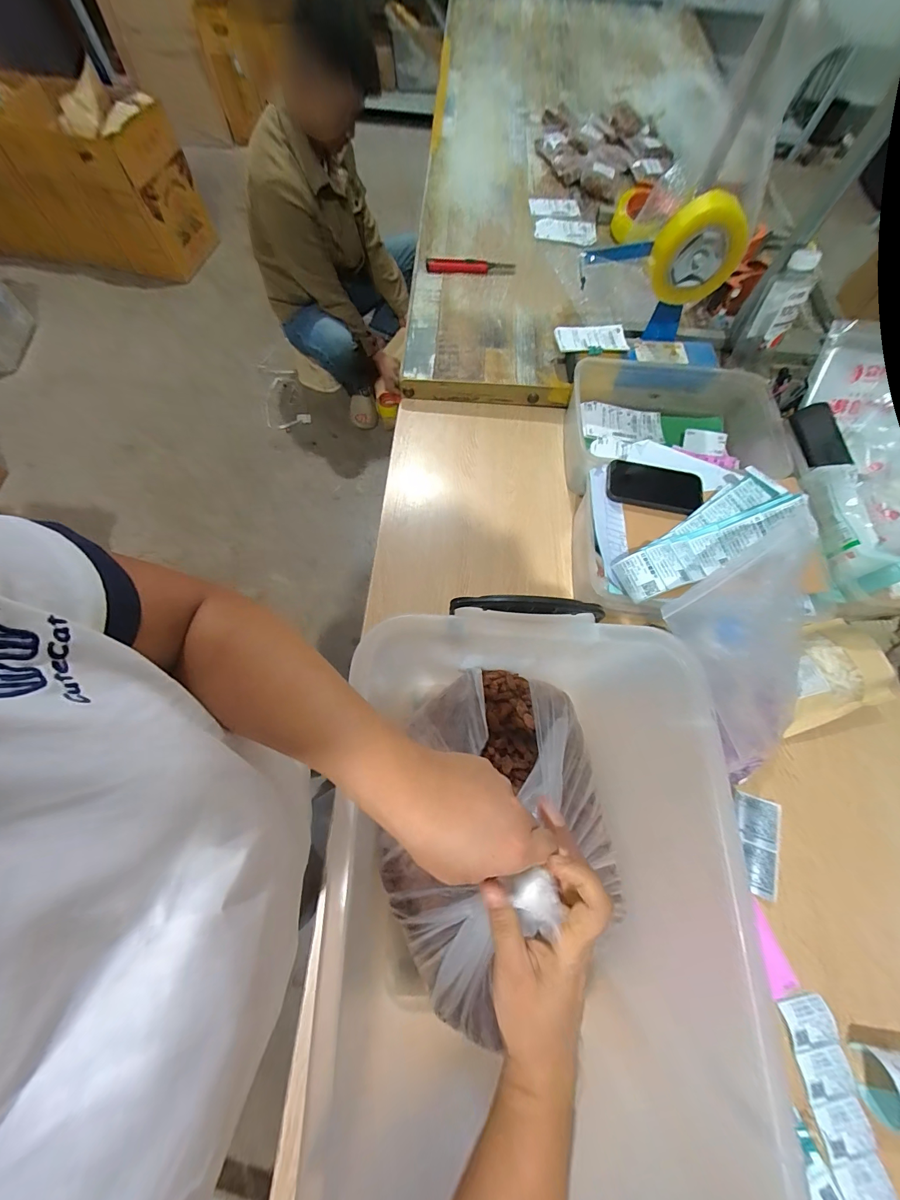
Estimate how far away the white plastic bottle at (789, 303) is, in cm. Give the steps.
Opposite edges: (816, 246), (759, 343)
Actual span ≈ 19.8 cm
Span in the image = √((816 − 759)² + (343 − 246)²) = 113 px
Focal length ≈ 380 px
Depth = focal length × actual span ÷ span in the image = 380 × 19.8 ÷ 113 = 66.6 cm
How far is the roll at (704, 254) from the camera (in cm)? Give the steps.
Opposite edges: (738, 200), (657, 299)
Actual span ≈ 20.2 cm
Span in the image = √((738 − 657)² + (299 − 200)²) = 128 px
Depth = focal length × actual span ÷ span in the image = 380 × 20.2 ÷ 128 = 60.0 cm
